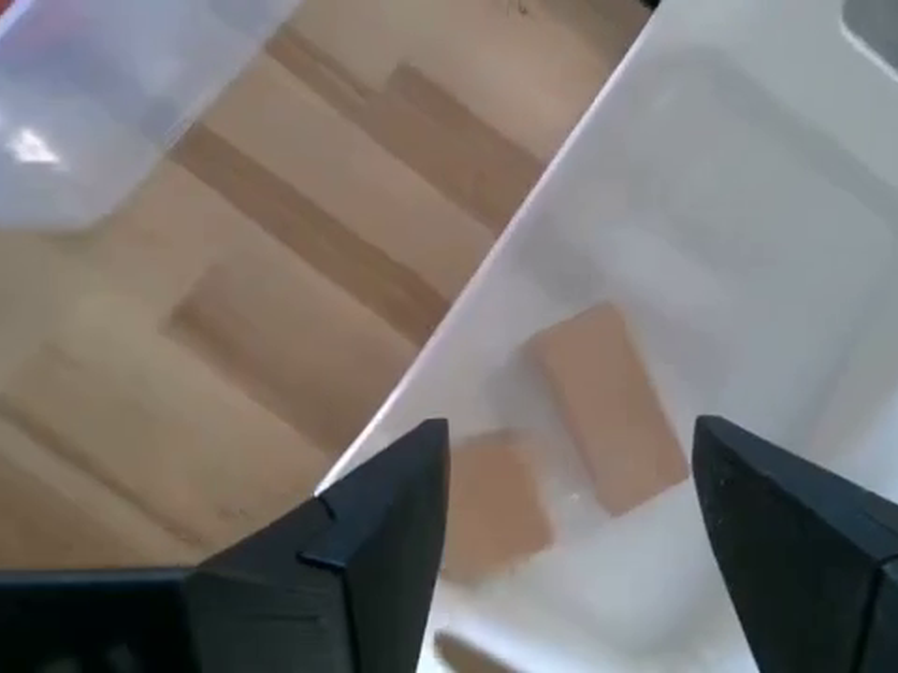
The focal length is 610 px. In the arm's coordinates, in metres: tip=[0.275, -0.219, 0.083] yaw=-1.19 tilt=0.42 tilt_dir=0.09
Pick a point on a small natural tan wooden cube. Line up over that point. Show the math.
Small natural tan wooden cube: pixel (586, 352)
Spot straight below the gripper: (516, 407)
Error right in the picture ≈ 0.021 m
Error up in the picture ≈ 0.018 m
Picture right, in the arm's axes = (cos(yaw), sin(yaw)) = (cos(-1.19), sin(-1.19)) = (0.372, -0.928)
Picture up, in the arm's axes = (-sin(yaw), cos(yaw)) = (0.928, 0.372)
Move = error right × picture right + error up × picture up = 0.021 × (0.372, -0.928) + 0.018 × (0.928, 0.372) = (0.025, -0.013) m
Goal = tip + move = (0.275, -0.219) + (0.025, -0.013) = (0.300, -0.232) m
Length of the move = √(0.025² + (-0.013)²) = 0.028 m
Lined up before the move (within 0.02 m)? 0.028 ≥ 0.02, so no
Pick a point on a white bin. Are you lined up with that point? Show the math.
White bin: pixel (842, 251)
Spot straight below the gripper: (516, 407)
Error right in the picture ≈ 0.118 m
Error up in the picture ≈ 0.055 m
Picture right, in the arm's axes = (cos(yaw), sin(yaw)) = (cos(-1.19), sin(-1.19)) = (0.372, -0.928)
Picture up, in the arm's axes = (-sin(yaw), cos(yaw)) = (0.928, 0.372)
Move = error right × picture right + error up × picture up = 0.118 × (0.372, -0.928) + 0.055 × (0.928, 0.372) = (0.095, -0.089) m
Goal = tip + move = (0.275, -0.219) + (0.095, -0.089) = (0.370, -0.308) m
Length of the move = √(0.095² + (-0.089)²) = 0.130 m
Lined up (within 0.02 m)? 0.130 ≥ 0.02, so no
